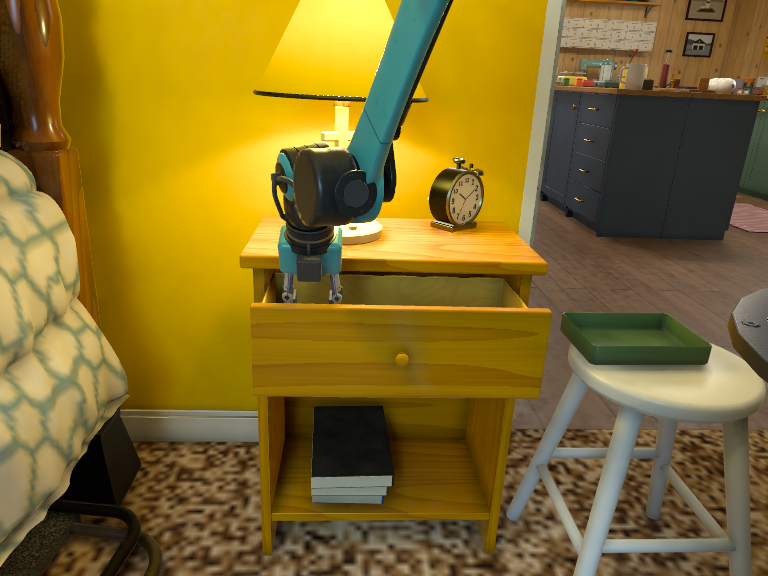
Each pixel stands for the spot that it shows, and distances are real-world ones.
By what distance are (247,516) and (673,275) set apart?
2.47m

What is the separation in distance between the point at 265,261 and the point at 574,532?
0.68 meters

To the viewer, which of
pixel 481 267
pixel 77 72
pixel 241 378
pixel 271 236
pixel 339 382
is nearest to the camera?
pixel 339 382

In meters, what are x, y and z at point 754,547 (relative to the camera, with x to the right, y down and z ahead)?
(0.751, 0.526, 1.181)

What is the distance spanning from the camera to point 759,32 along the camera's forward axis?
5973 millimetres

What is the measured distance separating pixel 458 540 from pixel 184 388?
28.22 inches

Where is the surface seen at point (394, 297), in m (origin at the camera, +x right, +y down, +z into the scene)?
(0.018, 0.017, 1.015)

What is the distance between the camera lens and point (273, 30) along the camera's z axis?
3.730 ft

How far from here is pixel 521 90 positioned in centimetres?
120.1

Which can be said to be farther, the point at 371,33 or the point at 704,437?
the point at 704,437

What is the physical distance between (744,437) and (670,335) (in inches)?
8.34

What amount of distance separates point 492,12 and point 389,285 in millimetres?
593

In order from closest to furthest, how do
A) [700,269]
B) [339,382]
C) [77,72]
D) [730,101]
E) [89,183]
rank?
[339,382] < [77,72] < [89,183] < [700,269] < [730,101]

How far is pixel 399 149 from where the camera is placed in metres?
1.23

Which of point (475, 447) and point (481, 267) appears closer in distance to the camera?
point (481, 267)

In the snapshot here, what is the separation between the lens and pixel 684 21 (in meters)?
6.34

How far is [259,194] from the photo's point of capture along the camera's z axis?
4.082 ft

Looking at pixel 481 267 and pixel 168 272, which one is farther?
pixel 168 272

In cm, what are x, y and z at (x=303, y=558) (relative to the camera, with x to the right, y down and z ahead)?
(-15.2, 51.2, 110.3)

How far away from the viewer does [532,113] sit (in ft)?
4.00

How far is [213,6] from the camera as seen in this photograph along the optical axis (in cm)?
111.7

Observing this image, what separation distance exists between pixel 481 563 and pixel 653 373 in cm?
49.9

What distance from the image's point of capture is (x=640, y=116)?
131.30 inches
